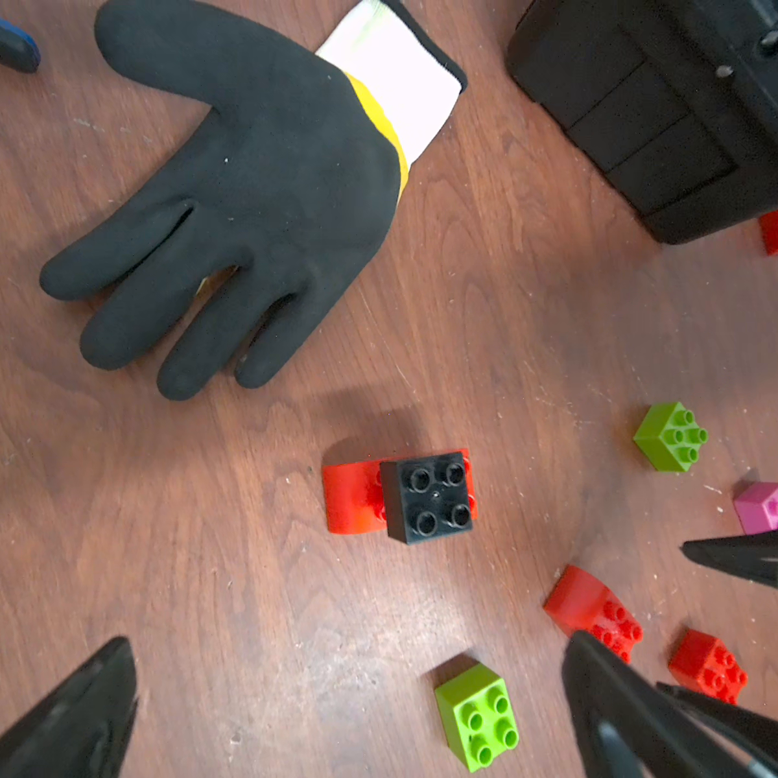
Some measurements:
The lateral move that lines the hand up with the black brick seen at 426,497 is 3 cm to the right.
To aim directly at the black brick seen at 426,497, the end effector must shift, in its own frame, down.
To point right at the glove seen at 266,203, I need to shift 4 cm to the left and 7 cm up.
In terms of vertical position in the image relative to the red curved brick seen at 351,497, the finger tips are further down.
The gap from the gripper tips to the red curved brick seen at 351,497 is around 12 cm.
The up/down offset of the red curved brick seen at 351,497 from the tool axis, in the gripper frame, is 5 cm down.
